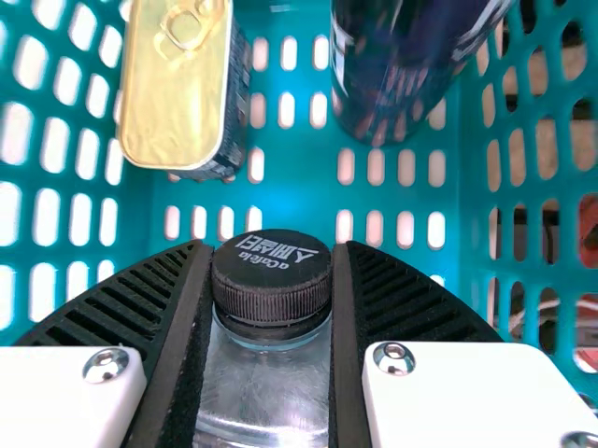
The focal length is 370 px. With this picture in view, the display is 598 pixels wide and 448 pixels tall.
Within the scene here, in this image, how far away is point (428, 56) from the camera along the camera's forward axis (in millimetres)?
111

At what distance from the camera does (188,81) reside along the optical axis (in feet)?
0.606

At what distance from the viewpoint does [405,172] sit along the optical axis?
0.220m

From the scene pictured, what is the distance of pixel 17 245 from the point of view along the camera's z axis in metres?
0.153

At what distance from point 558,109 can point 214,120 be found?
148mm

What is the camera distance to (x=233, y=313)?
10.5cm

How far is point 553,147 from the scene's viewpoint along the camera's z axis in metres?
0.147

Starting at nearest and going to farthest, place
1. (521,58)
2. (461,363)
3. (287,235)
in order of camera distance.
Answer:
(461,363) → (287,235) → (521,58)

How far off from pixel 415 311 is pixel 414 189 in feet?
0.468

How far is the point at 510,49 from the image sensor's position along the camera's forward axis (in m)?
0.170

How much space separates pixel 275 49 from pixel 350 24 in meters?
0.132

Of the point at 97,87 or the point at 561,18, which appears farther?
the point at 97,87

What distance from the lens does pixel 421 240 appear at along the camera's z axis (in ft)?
0.712

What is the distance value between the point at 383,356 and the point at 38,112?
0.578ft

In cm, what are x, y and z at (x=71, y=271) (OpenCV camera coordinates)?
(-11.6, 2.7, 18.4)

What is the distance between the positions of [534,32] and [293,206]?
0.146 metres

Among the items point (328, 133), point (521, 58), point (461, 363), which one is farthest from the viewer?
point (328, 133)

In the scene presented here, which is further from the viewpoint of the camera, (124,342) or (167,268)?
(167,268)

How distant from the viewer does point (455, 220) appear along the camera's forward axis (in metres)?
0.215

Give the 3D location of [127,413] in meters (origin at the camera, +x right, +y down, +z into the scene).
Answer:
(-0.029, 0.033, 0.061)

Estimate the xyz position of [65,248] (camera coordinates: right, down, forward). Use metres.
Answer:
(-0.113, 0.015, 0.175)

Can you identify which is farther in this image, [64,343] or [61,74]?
[61,74]
